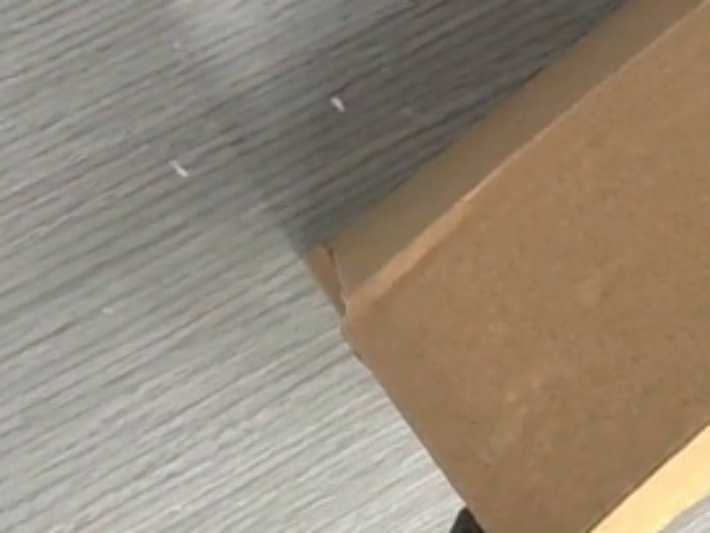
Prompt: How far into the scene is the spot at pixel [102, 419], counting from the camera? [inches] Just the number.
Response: 9.0

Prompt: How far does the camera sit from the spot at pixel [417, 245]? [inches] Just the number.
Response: 5.5

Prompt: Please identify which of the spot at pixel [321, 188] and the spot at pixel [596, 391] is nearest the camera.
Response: spot at pixel [596, 391]

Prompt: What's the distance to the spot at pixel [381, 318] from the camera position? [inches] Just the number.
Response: 5.4

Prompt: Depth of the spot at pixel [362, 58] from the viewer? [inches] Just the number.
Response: 8.7

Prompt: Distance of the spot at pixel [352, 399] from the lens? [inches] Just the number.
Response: 9.5

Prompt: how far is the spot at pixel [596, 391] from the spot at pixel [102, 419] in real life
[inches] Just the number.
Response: 5.5

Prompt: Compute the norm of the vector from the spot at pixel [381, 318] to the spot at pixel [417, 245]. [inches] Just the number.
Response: 0.4

